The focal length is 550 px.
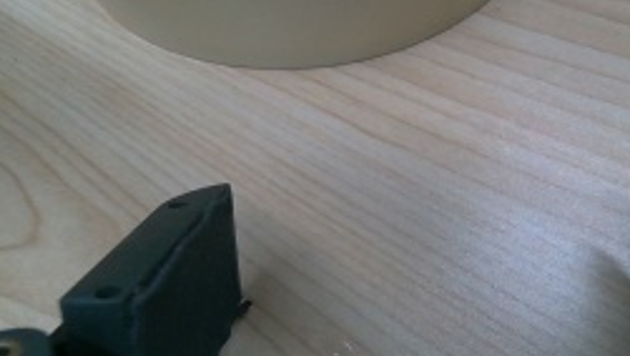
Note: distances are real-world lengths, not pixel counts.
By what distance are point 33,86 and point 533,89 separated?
117 mm

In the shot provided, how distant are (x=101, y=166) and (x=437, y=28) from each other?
3.24 inches

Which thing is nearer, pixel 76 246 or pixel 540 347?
pixel 540 347

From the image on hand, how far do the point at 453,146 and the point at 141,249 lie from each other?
0.072 meters

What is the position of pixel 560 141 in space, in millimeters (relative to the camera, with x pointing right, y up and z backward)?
(54, 8, -113)

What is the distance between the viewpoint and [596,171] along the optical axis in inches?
4.26

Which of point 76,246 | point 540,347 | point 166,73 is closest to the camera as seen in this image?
point 540,347

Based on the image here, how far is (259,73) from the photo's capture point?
0.132m

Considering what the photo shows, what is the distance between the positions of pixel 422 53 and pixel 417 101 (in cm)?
1.4

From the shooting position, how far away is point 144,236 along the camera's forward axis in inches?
2.74

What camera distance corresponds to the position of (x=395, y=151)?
0.117m

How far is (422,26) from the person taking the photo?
0.412 ft

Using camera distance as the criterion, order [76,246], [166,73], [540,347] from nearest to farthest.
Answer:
[540,347], [76,246], [166,73]

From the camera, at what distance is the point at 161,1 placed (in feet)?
0.395

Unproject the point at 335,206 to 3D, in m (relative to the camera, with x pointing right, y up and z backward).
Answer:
(0.004, -0.006, -0.112)

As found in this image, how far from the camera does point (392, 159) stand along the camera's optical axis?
0.116 metres

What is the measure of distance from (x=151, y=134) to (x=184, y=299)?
69mm

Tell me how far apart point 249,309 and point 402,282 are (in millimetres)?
29

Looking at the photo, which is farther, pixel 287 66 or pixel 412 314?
pixel 287 66

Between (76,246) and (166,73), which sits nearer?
(76,246)

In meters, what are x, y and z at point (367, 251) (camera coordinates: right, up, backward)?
(0.011, -0.014, -0.107)

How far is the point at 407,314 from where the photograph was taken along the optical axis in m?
0.100

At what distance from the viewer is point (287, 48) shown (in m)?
0.124
